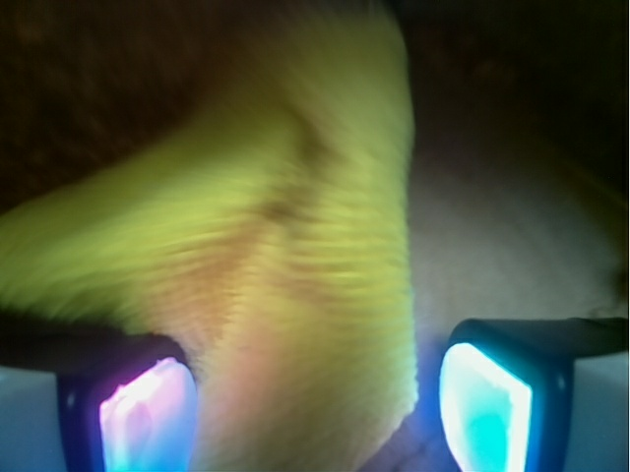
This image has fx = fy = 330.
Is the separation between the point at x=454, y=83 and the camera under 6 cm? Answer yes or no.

no

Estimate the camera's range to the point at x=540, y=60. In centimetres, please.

7.8 cm

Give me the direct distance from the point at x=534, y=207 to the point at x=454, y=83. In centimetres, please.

3.9 cm

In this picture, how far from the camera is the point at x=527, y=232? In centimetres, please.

7.7 cm

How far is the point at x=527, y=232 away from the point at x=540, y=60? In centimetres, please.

4.6 cm

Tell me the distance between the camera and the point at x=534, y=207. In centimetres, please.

7.7 cm

